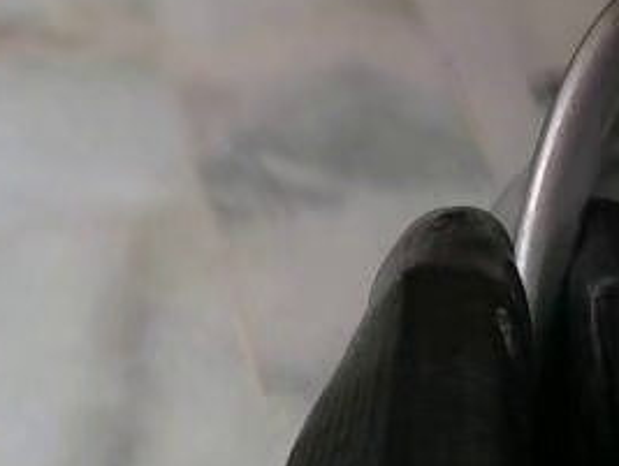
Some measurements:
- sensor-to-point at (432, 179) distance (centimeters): 86.3
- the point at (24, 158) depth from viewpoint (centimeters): 93.4
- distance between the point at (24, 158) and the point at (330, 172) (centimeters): 28.8
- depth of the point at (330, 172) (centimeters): 88.2
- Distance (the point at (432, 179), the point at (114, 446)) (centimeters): 34.9
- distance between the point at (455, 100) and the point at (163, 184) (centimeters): 28.3
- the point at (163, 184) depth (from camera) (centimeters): 90.1
